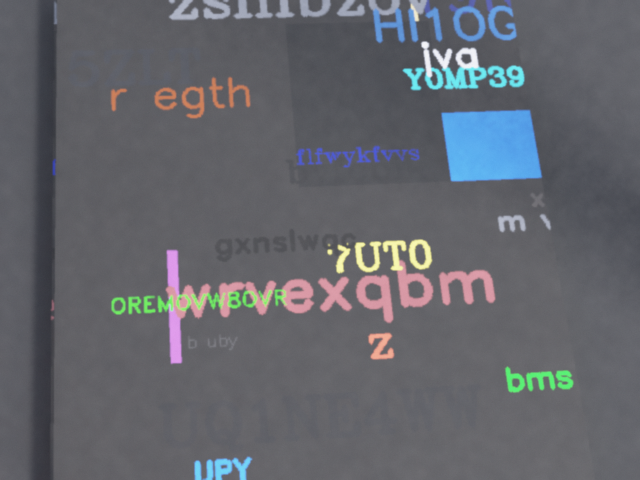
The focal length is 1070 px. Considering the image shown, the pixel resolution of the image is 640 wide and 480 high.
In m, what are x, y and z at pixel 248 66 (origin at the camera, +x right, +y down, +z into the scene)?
(-0.024, -0.059, 0.361)

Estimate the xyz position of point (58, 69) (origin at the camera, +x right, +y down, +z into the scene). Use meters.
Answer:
(-0.087, -0.056, 0.354)

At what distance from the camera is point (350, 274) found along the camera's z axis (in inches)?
13.21

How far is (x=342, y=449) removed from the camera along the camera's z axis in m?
0.32

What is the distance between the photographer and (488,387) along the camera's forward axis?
32.6 centimetres

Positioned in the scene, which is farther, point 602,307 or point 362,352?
point 602,307

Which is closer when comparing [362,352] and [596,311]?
[362,352]

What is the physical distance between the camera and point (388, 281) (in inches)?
13.22

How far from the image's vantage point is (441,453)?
31.7 centimetres

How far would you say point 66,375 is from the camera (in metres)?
0.32

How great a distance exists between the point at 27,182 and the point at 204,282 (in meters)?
0.07

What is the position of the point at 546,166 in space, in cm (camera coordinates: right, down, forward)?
(7.8, -2.5, 36.7)

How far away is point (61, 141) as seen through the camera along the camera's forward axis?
0.34 meters

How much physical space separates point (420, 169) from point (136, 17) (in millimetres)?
110

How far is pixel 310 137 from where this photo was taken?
0.35 meters

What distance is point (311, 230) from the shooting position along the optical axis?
13.39 inches

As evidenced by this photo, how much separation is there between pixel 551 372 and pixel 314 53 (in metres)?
0.13

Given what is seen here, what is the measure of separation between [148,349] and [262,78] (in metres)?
0.10

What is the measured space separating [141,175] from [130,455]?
89mm

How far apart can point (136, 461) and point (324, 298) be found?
0.07m
